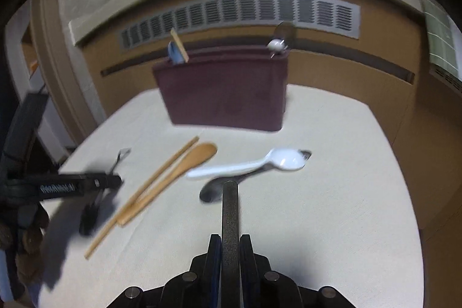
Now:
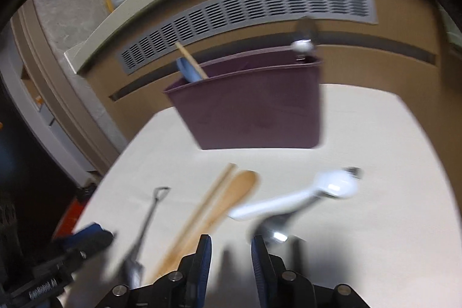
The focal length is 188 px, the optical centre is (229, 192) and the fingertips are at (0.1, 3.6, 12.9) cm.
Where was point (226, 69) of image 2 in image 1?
[208, 58]
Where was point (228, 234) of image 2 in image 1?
[182, 191]
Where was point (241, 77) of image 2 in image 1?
[216, 62]
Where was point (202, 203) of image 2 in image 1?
[165, 166]
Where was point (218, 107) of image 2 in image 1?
[193, 87]
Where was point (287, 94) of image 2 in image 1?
[252, 81]
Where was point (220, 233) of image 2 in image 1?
[174, 190]
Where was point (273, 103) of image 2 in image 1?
[240, 88]
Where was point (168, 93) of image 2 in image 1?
[153, 71]
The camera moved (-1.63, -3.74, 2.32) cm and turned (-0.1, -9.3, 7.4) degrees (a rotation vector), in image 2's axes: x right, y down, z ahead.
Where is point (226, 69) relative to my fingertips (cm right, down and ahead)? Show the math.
Same point in image 1: (208, 58)
Lens distortion: too large to triangulate
Depth ≈ 22.1 cm
Right of the camera ≈ -0.5 cm
Down from the camera ≈ -17.2 cm
Offset = (right, down, depth) − fingertips = (-0.5, -17.2, 22.1) − (0.1, 3.6, 12.9) = (-0.6, -20.8, 9.2) cm
Between the fingers? no
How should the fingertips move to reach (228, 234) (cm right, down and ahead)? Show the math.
Same point in image 1: (182, 191)
Lens distortion: small
With the camera's turn undone = (182, 191) rotated by (0.1, 9.3, -7.4) degrees = (214, 195)
Parallax in y = 195 − 234 = -39 px
Pixels from centre = 195 − 192 = 3 px
Depth = (focal length × move down − pixels from centre × move ahead) / parallax = (188 × (-3.74) − 3 × 2.32) / (-39) = (-703.12 − 6.96) / (-39) = -710.08 / (-39) = 18.2 cm
Right of the camera = (x − centre x) × depth / focal length = (228 − 229) × 18.2 / 188 = -0.1 cm
Down from the camera = (y − centre y) × depth / focal length = (234 − 192) × 18.2 / 188 = 4.1 cm
Offset = (right, down, depth) − fingertips = (-0.1, 4.1, 18.2) − (0.1, 3.6, 12.9) = (-0.2, 0.5, 5.3) cm
Between the fingers? no
